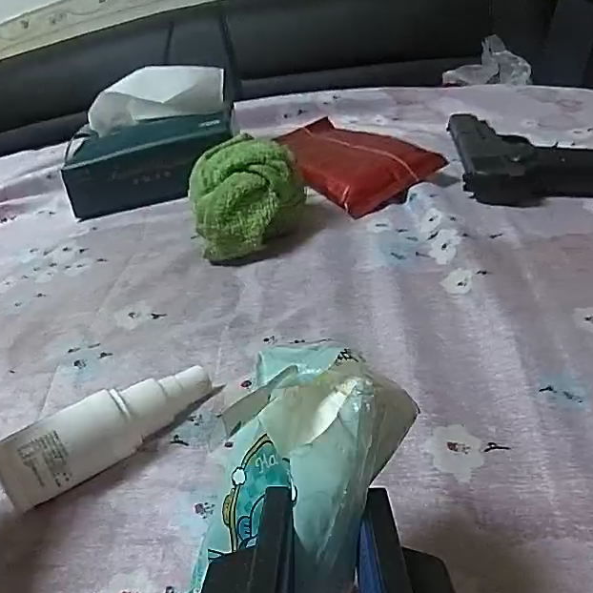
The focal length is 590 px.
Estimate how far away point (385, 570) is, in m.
0.085
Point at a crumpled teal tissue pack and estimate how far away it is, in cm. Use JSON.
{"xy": [319, 449], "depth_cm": 10.8}
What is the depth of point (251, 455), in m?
0.127
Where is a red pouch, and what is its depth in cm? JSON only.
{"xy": [362, 165], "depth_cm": 40.6}
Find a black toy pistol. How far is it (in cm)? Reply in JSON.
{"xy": [529, 167], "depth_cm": 36.8}
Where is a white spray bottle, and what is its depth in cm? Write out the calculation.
Location: (100, 435)
Endpoints: (87, 396), (122, 462)
Span in the image = √((122 − 87)² + (462 − 396)²) = 75 px
Actual span ≈ 3.0 cm
Distance = focal length × actual span / span in the image = 590 × 3.0 / 75 = 23.6 cm
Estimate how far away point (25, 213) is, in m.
0.497
